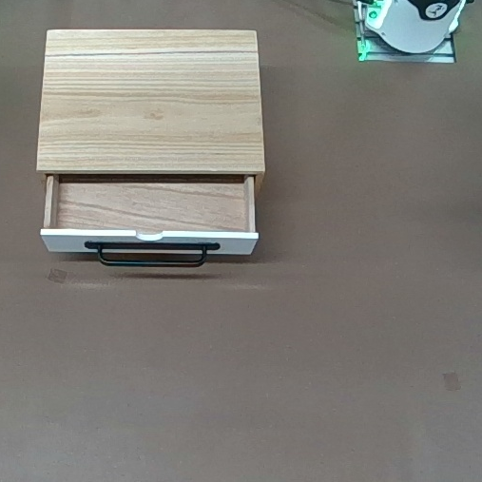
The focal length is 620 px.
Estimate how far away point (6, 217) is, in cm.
114.8
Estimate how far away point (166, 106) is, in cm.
97.6
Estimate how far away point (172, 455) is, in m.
1.010
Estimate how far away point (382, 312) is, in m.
1.085
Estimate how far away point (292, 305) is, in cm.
109.2
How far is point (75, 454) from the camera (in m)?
1.011
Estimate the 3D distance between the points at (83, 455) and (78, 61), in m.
0.640
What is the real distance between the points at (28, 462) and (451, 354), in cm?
73.5
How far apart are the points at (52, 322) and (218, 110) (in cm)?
45.5
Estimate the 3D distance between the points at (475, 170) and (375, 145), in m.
0.192
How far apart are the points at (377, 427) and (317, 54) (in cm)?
73.6
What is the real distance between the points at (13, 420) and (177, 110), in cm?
57.1
